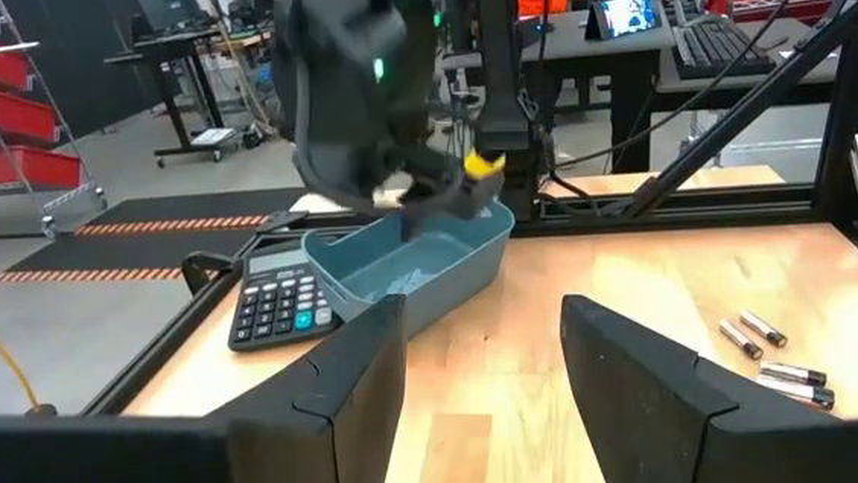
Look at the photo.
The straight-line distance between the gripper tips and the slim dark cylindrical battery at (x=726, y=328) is 16.0 in.
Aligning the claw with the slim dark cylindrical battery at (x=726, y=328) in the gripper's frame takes 9.3 in to the right and 6.9 in down.
